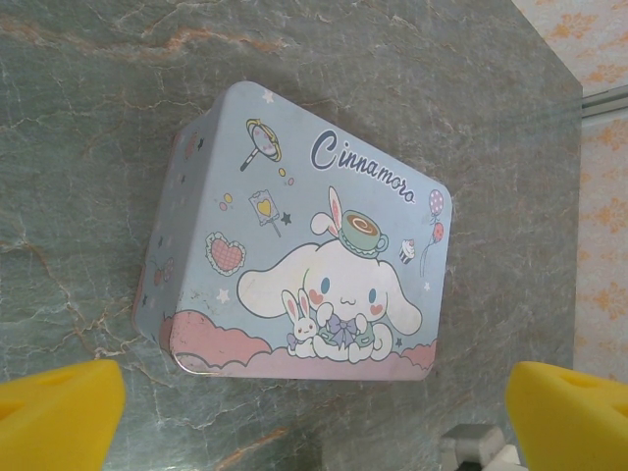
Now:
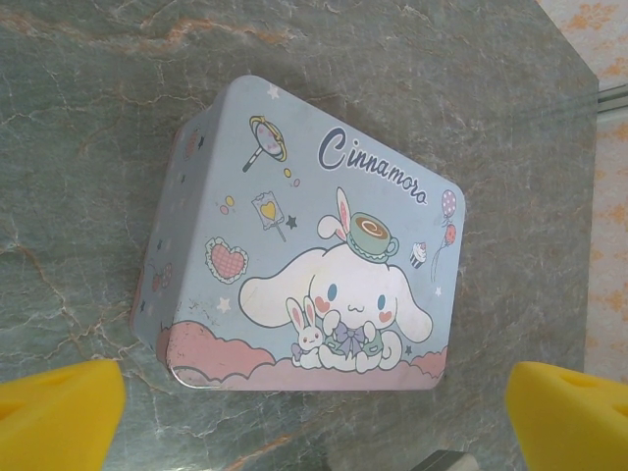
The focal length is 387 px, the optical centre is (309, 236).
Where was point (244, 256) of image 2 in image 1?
[242, 250]
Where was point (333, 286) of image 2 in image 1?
[326, 279]
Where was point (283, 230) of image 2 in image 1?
[278, 225]
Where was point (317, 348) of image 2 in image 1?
[311, 339]
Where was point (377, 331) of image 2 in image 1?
[368, 323]
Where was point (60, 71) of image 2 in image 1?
[66, 77]
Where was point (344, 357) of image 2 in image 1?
[337, 348]
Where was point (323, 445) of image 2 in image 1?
[318, 439]
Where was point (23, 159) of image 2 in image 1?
[30, 161]
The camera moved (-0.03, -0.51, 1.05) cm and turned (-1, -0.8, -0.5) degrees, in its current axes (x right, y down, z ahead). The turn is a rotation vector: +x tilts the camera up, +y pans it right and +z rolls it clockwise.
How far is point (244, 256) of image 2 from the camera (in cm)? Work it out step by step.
Match in image 1: (242, 250)
Lens distortion: small
Without the rotation = (242, 250) rotated by (1, 0.8, 0.5) degrees = (247, 243)
Shift in y = 243 − 256 = -13 px
Pixels from centre = 243 − 236 = 7 px
Depth = (focal length × move down − pixels from centre × move ahead) / shift = (387 × (-0.51) − 7 × 1.05) / (-13) = (-197.37 − 7.35) / (-13) = -204.72 / (-13) = 15.7 cm
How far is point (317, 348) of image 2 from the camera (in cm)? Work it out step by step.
Match in image 1: (311, 339)
Lens distortion: small
Without the rotation = (311, 339) rotated by (1, 0.8, 0.5) degrees = (316, 332)
Shift in y = 332 − 348 = -16 px
Pixels from centre = 332 − 236 = 96 px
Depth = (focal length × move down − pixels from centre × move ahead) / shift = (387 × (-0.51) − 96 × 1.05) / (-16) = (-197.37 − 100.8) / (-16) = -298.17 / (-16) = 18.6 cm
